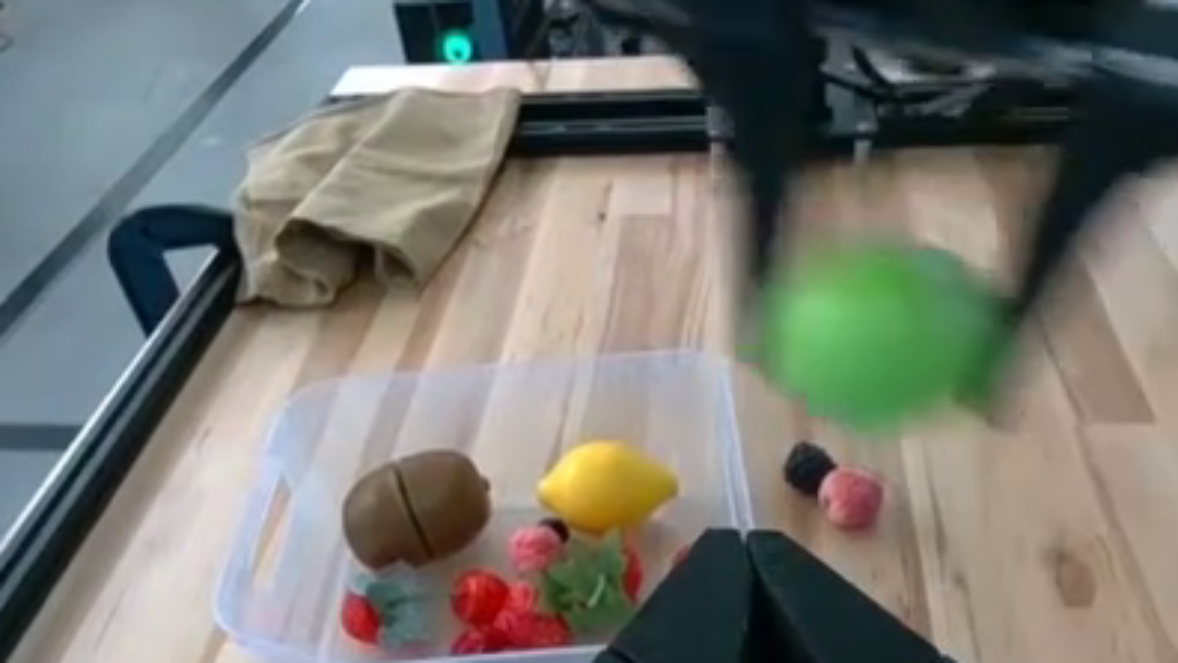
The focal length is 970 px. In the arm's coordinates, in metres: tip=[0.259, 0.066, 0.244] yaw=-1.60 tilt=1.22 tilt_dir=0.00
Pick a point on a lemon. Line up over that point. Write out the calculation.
Lemon: pixel (602, 489)
Where the gripper would land: below the picture
Offset right in the picture ≈ -0.058 m
Offset up in the picture ≈ 0.232 m
Picture right, in the arm's axes = (cos(yaw), sin(yaw)) = (cos(-1.60), sin(-1.60)) = (-0.029, -1.000)
Picture up, in the arm's axes = (-sin(yaw), cos(yaw)) = (1.000, -0.029)
Move = offset right * picture right + offset up * picture up = -0.058 * (-0.029, -1.000) + 0.232 * (1.000, -0.029) = (0.234, 0.051) m
Target = tip + move = (0.259, 0.066) + (0.234, 0.051) = (0.493, 0.117) m
Distance to move = sqrt(0.234^2 + 0.051^2) = 0.239 m
Lined up before the move (within 0.02 m)? 0.239 >= 0.02, so no
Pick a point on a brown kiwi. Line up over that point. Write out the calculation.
Brown kiwi: pixel (417, 500)
Where the gripper would land: below the picture
Offset right in the picture ≈ -0.140 m
Offset up in the picture ≈ 0.229 m
Picture right, in the arm's axes = (cos(yaw), sin(yaw)) = (cos(-1.60), sin(-1.60)) = (-0.029, -1.000)
Picture up, in the arm's axes = (-sin(yaw), cos(yaw)) = (1.000, -0.029)
Move = offset right * picture right + offset up * picture up = -0.140 * (-0.029, -1.000) + 0.229 * (1.000, -0.029) = (0.233, 0.133) m
Target = tip + move = (0.259, 0.066) + (0.233, 0.133) = (0.492, 0.199) m
Distance to move = sqrt(0.233^2 + 0.133^2) = 0.268 m
Lined up before the move (within 0.02 m)? 0.268 >= 0.02, so no
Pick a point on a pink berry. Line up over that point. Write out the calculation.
Pink berry: pixel (846, 497)
Where the gripper would land: below the picture
Offset right in the picture ≈ 0.054 m
Offset up in the picture ≈ 0.252 m
Picture right, in the arm's axes = (cos(yaw), sin(yaw)) = (cos(-1.60), sin(-1.60)) = (-0.029, -1.000)
Picture up, in the arm's axes = (-sin(yaw), cos(yaw)) = (1.000, -0.029)
Move = offset right * picture right + offset up * picture up = 0.054 * (-0.029, -1.000) + 0.252 * (1.000, -0.029) = (0.250, -0.061) m
Target = tip + move = (0.259, 0.066) + (0.250, -0.061) = (0.509, 0.005) m
Distance to move = sqrt(0.250^2 + (-0.061)^2) = 0.257 m
Lined up before the move (within 0.02 m)? 0.257 >= 0.02, so no
